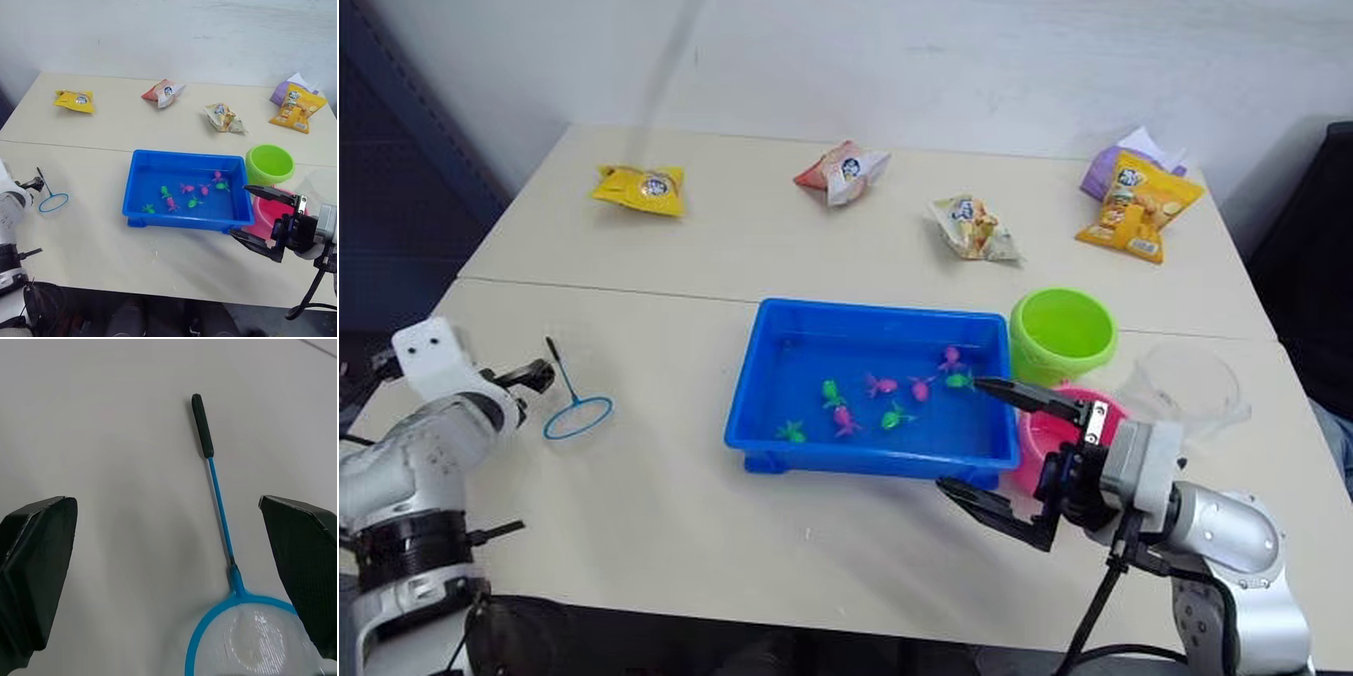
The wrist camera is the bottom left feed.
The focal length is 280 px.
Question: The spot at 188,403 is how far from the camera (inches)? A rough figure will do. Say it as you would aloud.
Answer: seven inches

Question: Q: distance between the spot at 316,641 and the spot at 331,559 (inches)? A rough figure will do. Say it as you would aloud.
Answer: one inch

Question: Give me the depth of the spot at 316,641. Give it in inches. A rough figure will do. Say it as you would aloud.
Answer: three inches

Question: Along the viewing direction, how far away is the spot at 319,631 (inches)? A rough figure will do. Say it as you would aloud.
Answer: three inches

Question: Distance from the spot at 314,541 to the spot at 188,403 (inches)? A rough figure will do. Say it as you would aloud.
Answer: six inches

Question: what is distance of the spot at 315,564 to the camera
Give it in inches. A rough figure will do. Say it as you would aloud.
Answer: three inches

